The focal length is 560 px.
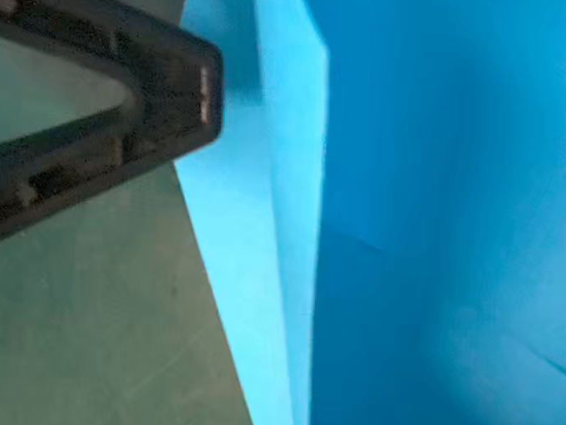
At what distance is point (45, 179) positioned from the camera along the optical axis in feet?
0.281

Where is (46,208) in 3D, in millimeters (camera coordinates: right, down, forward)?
(-36, -1, 86)

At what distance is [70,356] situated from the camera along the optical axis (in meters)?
0.169

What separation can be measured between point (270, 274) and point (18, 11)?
0.066 m

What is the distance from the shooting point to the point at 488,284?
8.8 cm

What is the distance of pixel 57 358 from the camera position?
0.568 feet

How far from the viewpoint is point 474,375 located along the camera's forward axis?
0.091m

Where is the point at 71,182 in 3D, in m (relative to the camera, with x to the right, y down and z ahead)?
(-0.032, -0.004, 0.087)

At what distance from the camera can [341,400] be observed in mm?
105

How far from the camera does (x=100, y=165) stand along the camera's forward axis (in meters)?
0.087

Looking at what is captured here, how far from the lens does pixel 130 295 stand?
14.8cm

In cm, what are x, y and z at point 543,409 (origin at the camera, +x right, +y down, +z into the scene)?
(4.0, 2.8, 8.5)

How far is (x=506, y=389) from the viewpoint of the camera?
0.088 meters

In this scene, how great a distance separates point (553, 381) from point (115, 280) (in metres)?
0.110
